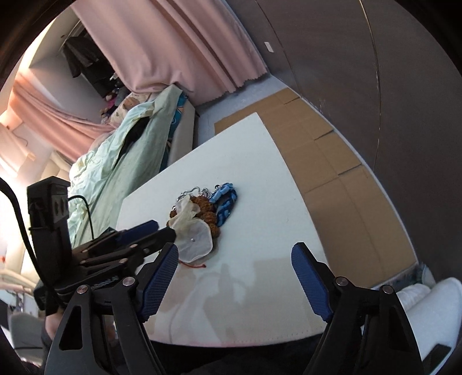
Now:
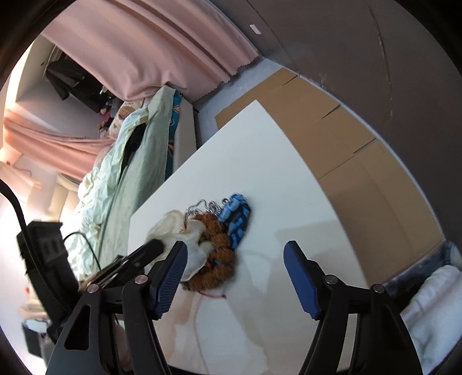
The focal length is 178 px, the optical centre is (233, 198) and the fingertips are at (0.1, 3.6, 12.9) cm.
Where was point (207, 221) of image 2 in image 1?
[200, 201]
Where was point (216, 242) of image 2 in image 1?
[205, 218]
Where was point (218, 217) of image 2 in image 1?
[209, 199]
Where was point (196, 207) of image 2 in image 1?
[190, 193]
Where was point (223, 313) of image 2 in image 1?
[203, 282]
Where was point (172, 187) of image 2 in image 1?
[165, 178]
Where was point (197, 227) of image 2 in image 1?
[189, 207]
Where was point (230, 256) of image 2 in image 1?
[216, 231]
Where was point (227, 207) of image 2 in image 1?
[219, 191]
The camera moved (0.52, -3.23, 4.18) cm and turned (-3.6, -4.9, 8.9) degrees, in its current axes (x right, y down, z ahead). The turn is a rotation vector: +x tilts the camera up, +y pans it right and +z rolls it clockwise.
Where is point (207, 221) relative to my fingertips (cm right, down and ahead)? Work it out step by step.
Same point in image 1: (200, 201)
Lens distortion: small
With the camera's turn undone = (200, 201) rotated by (3.6, 4.9, -8.9) degrees = (215, 194)
Parallax in y = 194 - 221 = -27 px
Pixels from centre = 194 - 198 = -4 px
Depth = (focal length * move down - pixels from centre * move ahead) / parallax = (178 * (-3.23) - (-4) * 4.18) / (-27) = (-574.94 - (-16.72)) / (-27) = -558.22 / (-27) = 20.7 cm
Right of the camera = (x - centre x) * depth / focal length = (207 - 233) * 20.7 / 178 = -3.0 cm
Down from the camera = (y - centre y) * depth / focal length = (221 - 198) * 20.7 / 178 = 2.7 cm
From the fingertips = (right, down, depth) - fingertips = (-3.0, 2.7, 20.7) - (0.1, 3.6, 12.9) = (-3.1, -0.9, 7.8) cm
Would the fingertips close on that exact spot? no
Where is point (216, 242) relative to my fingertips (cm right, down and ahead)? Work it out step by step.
Same point in image 1: (205, 218)
Lens distortion: small
With the camera's turn undone = (205, 218) rotated by (3.6, 4.9, -8.9) degrees = (223, 210)
Parallax in y = 210 - 242 = -32 px
Pixels from centre = 210 - 198 = 12 px
Depth = (focal length * move down - pixels from centre * move ahead) / parallax = (178 * (-3.23) - 12 * 4.18) / (-32) = (-574.94 - 50.16) / (-32) = -625.1 / (-32) = 19.5 cm
Right of the camera ~ -1.9 cm
Down from the camera ~ 5.0 cm
From the fingertips = (right, down, depth) - fingertips = (-1.9, 5.0, 19.5) - (0.1, 3.6, 12.9) = (-2.0, 1.4, 6.6) cm
Would the fingertips close on that exact spot? no
